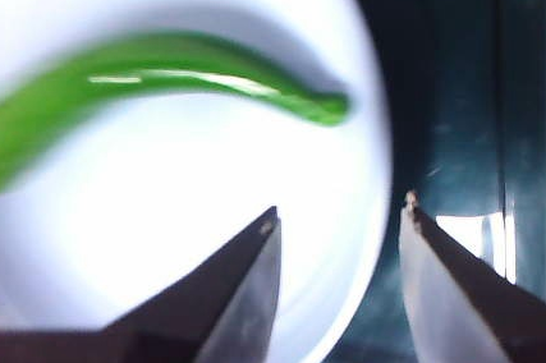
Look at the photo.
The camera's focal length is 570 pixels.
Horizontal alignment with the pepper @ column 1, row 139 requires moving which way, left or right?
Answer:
Easy: left.
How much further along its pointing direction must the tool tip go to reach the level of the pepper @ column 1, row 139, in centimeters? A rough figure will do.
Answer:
Roughly 8 cm.
